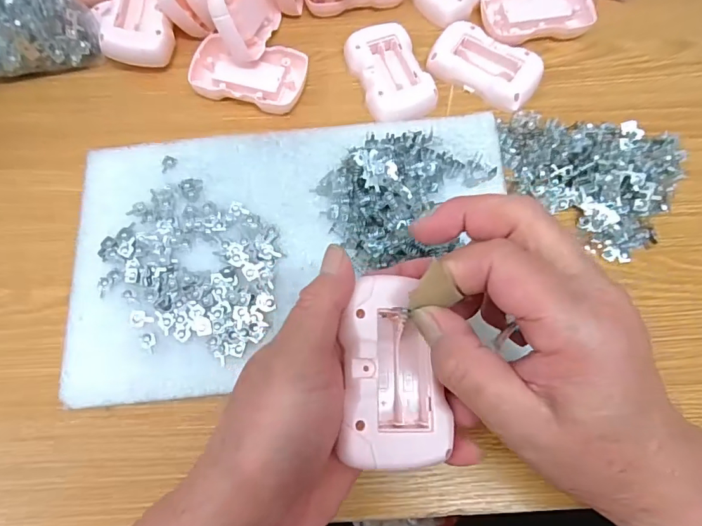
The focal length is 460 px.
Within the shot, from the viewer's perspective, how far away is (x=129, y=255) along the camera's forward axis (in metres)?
0.306

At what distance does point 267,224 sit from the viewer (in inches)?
12.58

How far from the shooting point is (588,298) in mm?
170

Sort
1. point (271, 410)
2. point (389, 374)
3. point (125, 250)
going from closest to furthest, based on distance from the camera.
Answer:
point (271, 410) < point (389, 374) < point (125, 250)

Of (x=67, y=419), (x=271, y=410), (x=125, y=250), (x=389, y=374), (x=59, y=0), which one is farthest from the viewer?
(x=59, y=0)

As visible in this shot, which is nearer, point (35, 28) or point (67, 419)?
point (67, 419)

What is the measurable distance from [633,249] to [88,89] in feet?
1.436

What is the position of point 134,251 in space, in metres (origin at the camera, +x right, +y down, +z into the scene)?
(-0.148, -0.007, 0.308)

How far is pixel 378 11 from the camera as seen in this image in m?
0.407

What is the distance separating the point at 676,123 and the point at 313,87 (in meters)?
0.288

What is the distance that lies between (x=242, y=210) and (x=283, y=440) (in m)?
0.190

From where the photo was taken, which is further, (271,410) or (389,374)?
(389,374)

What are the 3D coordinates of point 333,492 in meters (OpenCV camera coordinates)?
(-0.008, 0.103, 0.205)

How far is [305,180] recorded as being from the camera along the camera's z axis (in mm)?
334

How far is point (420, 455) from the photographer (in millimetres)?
199

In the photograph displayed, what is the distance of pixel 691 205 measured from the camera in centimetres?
35.0

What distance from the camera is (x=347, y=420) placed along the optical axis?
197 millimetres

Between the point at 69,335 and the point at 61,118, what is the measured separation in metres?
0.191

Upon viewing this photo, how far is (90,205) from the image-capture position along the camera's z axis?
0.324 meters

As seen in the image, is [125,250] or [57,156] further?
[57,156]

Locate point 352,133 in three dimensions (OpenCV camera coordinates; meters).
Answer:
(0.000, -0.097, 0.348)
